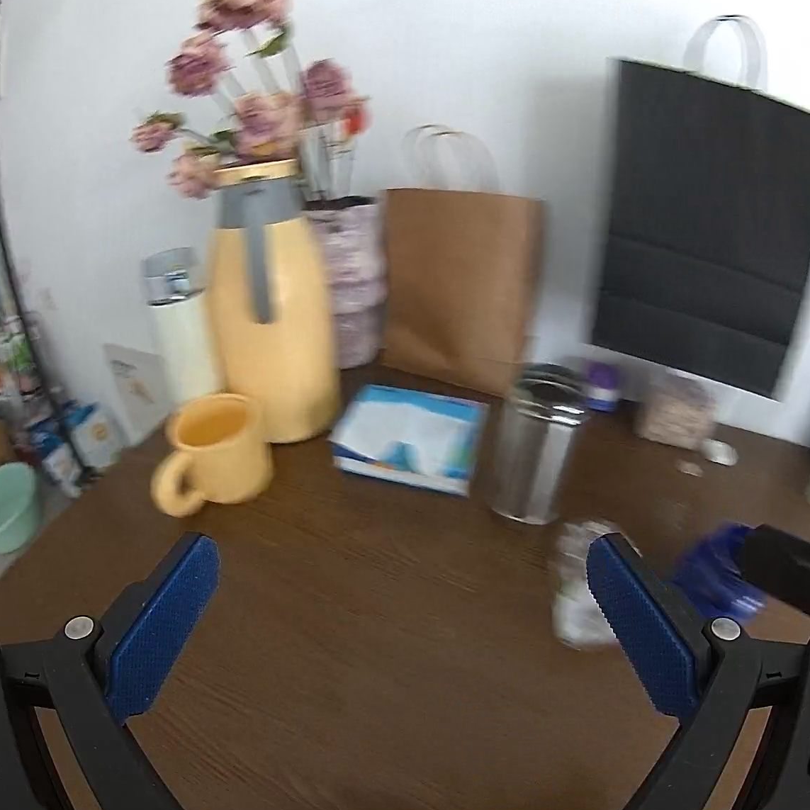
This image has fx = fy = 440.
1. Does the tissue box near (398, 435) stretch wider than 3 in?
Yes.
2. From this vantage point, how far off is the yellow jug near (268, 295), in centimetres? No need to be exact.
Somewhere near 37 cm.
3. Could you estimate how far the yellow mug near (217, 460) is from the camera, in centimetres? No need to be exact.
38 cm.
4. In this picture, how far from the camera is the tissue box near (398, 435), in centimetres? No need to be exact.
Its depth is about 40 cm.
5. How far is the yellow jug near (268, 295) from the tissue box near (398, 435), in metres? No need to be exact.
0.17 m or so.
